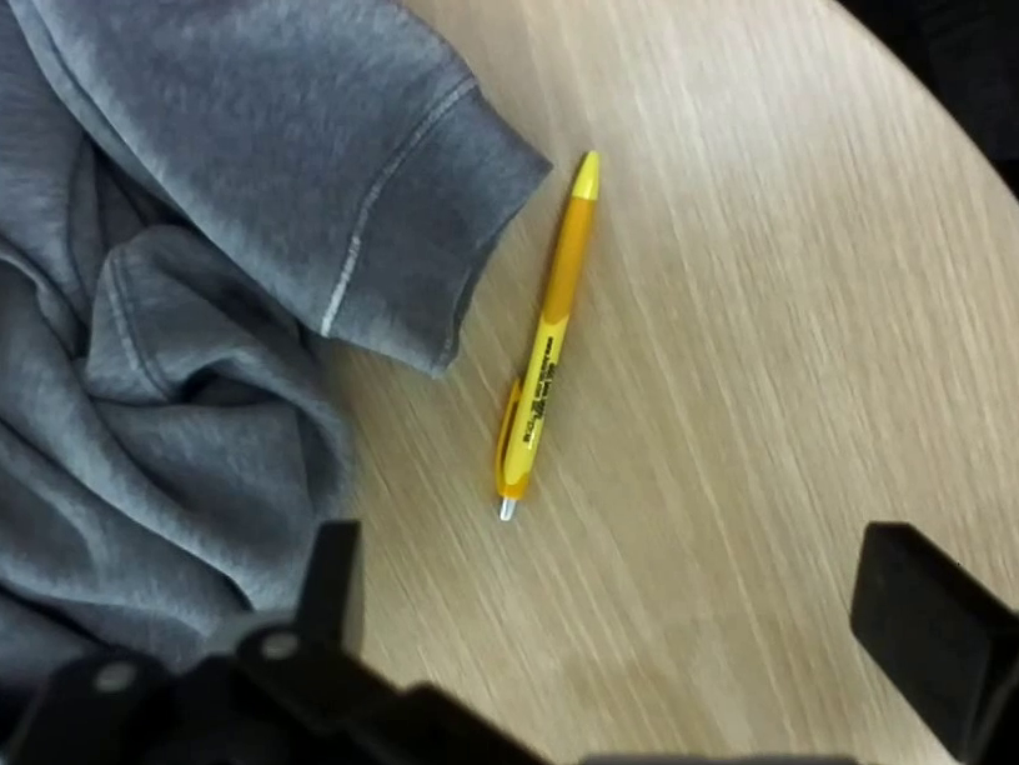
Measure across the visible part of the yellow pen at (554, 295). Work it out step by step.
Real size ~ 13.7 cm
Endpoints: (499, 517), (590, 152)
Size in pixels = sqrt((590 - 499)**2 + (517 - 152)**2) = 376 px
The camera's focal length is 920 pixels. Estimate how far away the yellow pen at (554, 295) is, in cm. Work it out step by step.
Distance from the camera = focal length * real size / size in pixels = 920 * 13.7 / 376 = 33.5 cm
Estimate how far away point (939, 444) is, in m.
0.34
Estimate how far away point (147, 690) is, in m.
0.10
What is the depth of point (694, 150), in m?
0.32
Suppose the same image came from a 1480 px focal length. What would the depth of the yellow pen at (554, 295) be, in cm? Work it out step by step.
Distance from the camera = focal length * real size / size in pixels = 1480 * 13.7 / 376 = 53.9 cm
